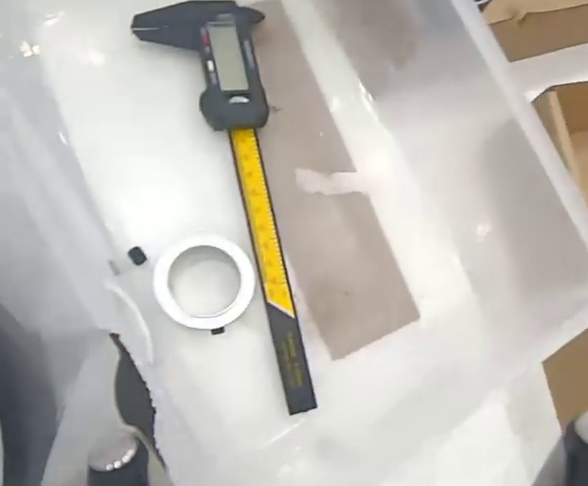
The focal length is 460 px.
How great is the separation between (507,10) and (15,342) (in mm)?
899

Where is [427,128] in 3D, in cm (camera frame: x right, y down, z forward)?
(7.9, -6.7, 26.7)

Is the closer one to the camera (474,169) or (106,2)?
(474,169)

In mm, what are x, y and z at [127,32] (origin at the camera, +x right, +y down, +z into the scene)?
(-91, -115, 278)

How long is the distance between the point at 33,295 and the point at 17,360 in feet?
0.39

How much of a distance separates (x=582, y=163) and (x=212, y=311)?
28.9cm

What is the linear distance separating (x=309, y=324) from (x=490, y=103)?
5.75 inches

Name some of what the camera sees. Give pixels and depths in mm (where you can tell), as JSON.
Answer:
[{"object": "metal ring", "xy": [203, 279]}, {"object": "digital caliper", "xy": [245, 170], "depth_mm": 262}]

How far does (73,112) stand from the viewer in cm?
26.1

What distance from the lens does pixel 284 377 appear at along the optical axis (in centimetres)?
23.8

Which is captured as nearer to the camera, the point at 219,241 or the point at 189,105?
the point at 219,241

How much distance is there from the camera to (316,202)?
0.27 m

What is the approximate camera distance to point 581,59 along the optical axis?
13.77 inches

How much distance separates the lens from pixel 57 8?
0.898ft

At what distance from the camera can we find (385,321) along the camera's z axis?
0.866 feet

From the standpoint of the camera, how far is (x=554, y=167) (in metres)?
0.20

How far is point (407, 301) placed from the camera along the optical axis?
27.0 centimetres

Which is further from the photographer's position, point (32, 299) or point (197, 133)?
point (32, 299)
